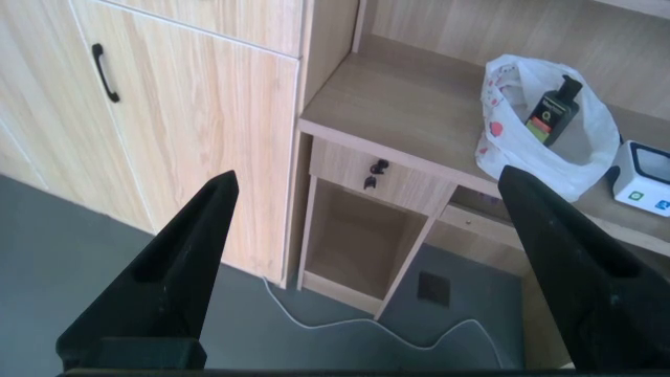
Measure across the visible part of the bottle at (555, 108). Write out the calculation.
Real size ~ 6.0 cm
Edge pixels: (541, 97), (570, 120)
Size in the image = sqrt((570 - 541)**2 + (120 - 97)**2) = 37 px
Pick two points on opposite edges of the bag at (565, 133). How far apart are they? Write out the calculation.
Real size ~ 21.1 cm
Edge pixels: (483, 107), (616, 149)
Size in the image = sqrt((616 - 483)**2 + (149 - 107)**2) = 139 px
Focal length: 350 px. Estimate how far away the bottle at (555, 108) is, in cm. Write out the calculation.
Depth = focal length * real size / size in the image = 350 * 6.0 / 37 = 56.8 cm
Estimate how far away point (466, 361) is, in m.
0.945
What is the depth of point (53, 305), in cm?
88.0
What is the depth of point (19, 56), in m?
0.666
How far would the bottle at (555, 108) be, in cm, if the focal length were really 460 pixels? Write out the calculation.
Depth = focal length * real size / size in the image = 460 * 6.0 / 37 = 74.6 cm
